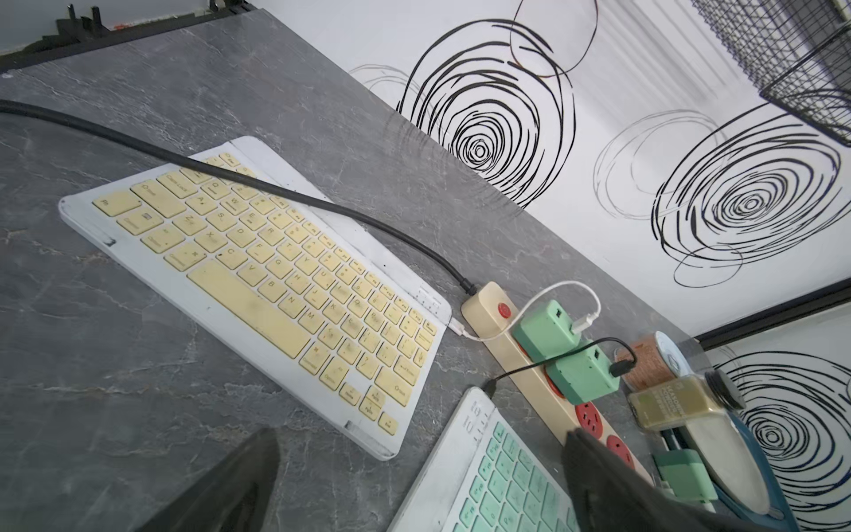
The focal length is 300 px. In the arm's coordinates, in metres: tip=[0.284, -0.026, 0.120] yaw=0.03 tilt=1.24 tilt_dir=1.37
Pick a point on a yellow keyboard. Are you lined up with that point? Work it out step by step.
Yellow keyboard: pixel (350, 333)
Where the gripper would land if lowered vertically: (310, 481)
Offset right in the image ≈ 0.008 m
Offset up in the image ≈ 0.089 m
Image right, in the arm's axes = (cos(yaw), sin(yaw)) = (cos(0.03), sin(0.03)) = (1.000, 0.030)
Image up, in the arm's axes = (-sin(yaw), cos(yaw)) = (-0.030, 1.000)
Move = offset right * image right + offset up * image up = 0.008 * (1.000, 0.030) + 0.089 * (-0.030, 1.000) = (0.005, 0.089) m
New position = tip + move = (0.284, -0.026) + (0.005, 0.089) = (0.289, 0.063) m
Length of the move = sqrt(0.005^2 + 0.089^2) = 0.089 m
Lined up (within 0.02 m)? 0.089 >= 0.02, so no
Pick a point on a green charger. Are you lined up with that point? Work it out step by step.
Green charger: pixel (545, 335)
Where the gripper would land if lowered vertically: (310, 481)
Offset right in the image ≈ 0.169 m
Offset up in the image ≈ 0.109 m
Image right, in the arm's axes = (cos(yaw), sin(yaw)) = (cos(0.03), sin(0.03)) = (1.000, 0.030)
Image up, in the arm's axes = (-sin(yaw), cos(yaw)) = (-0.030, 1.000)
Move = offset right * image right + offset up * image up = 0.169 * (1.000, 0.030) + 0.109 * (-0.030, 1.000) = (0.166, 0.114) m
New position = tip + move = (0.284, -0.026) + (0.166, 0.114) = (0.450, 0.088) m
Length of the move = sqrt(0.166^2 + 0.114^2) = 0.201 m
Lined up (within 0.02 m)? 0.201 >= 0.02, so no
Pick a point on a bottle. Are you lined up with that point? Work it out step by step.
Bottle: pixel (687, 397)
Where the gripper would land if lowered vertically: (310, 481)
Offset right in the image ≈ 0.405 m
Offset up in the image ≈ 0.096 m
Image right, in the arm's axes = (cos(yaw), sin(yaw)) = (cos(0.03), sin(0.03)) = (1.000, 0.030)
Image up, in the arm's axes = (-sin(yaw), cos(yaw)) = (-0.030, 1.000)
Move = offset right * image right + offset up * image up = 0.405 * (1.000, 0.030) + 0.096 * (-0.030, 1.000) = (0.402, 0.108) m
New position = tip + move = (0.284, -0.026) + (0.402, 0.108) = (0.686, 0.082) m
Length of the move = sqrt(0.402^2 + 0.108^2) = 0.416 m
Lined up (within 0.02 m)? 0.416 >= 0.02, so no
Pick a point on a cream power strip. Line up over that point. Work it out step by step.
Cream power strip: pixel (489, 309)
Where the gripper would land if lowered vertically: (310, 481)
Offset right in the image ≈ 0.135 m
Offset up in the image ≈ 0.140 m
Image right, in the arm's axes = (cos(yaw), sin(yaw)) = (cos(0.03), sin(0.03)) = (1.000, 0.030)
Image up, in the arm's axes = (-sin(yaw), cos(yaw)) = (-0.030, 1.000)
Move = offset right * image right + offset up * image up = 0.135 * (1.000, 0.030) + 0.140 * (-0.030, 1.000) = (0.131, 0.144) m
New position = tip + move = (0.284, -0.026) + (0.131, 0.144) = (0.415, 0.118) m
Length of the move = sqrt(0.131^2 + 0.144^2) = 0.195 m
Lined up before the move (within 0.02 m)? 0.195 >= 0.02, so no
